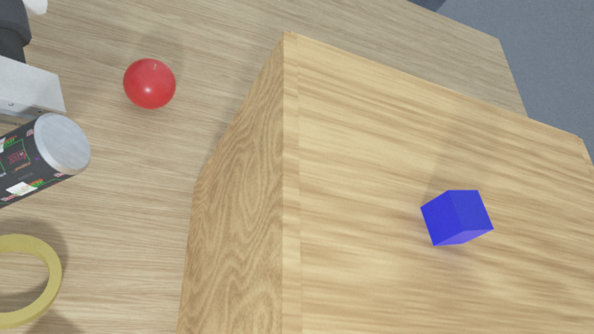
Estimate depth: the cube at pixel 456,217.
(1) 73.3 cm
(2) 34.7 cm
2
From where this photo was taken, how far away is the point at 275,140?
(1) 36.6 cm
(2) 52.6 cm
1
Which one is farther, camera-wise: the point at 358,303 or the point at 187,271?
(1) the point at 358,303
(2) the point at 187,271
2
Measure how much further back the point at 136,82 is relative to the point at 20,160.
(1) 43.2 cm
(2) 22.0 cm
2
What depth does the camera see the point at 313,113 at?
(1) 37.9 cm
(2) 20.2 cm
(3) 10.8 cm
1
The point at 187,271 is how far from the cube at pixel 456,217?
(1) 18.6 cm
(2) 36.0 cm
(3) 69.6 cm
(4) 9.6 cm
2
